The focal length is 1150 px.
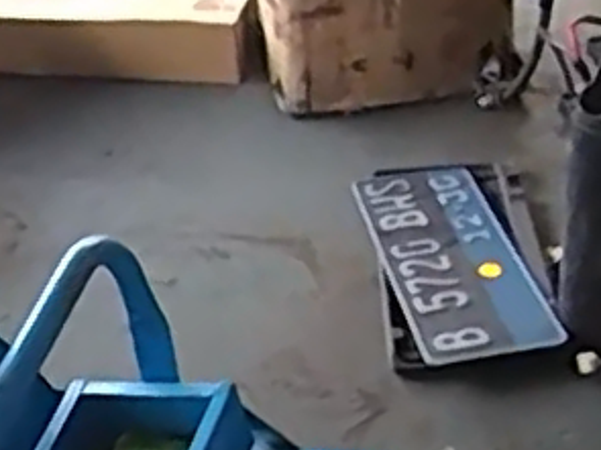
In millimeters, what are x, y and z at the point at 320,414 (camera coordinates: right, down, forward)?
(16, 145, 866)

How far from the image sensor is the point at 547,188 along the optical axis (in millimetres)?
1070

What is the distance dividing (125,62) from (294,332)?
49.2cm

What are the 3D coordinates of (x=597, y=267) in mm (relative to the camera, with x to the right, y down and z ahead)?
(217, 32, 845)

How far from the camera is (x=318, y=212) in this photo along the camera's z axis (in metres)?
1.075

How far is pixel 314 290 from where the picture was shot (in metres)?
0.980

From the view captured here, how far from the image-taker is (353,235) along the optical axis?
102.5 cm

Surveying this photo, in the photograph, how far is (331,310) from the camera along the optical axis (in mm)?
953

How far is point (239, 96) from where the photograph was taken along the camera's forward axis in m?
1.279

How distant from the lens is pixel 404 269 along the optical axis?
0.965m

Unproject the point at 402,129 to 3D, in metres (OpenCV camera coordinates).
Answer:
(0.105, -0.096, 1.202)

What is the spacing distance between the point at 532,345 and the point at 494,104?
1.239 ft

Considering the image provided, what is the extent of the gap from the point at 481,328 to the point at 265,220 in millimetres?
275

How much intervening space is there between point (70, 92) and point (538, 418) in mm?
715

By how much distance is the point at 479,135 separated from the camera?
1.184m

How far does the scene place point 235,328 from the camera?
0.968 meters

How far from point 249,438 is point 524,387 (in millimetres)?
307
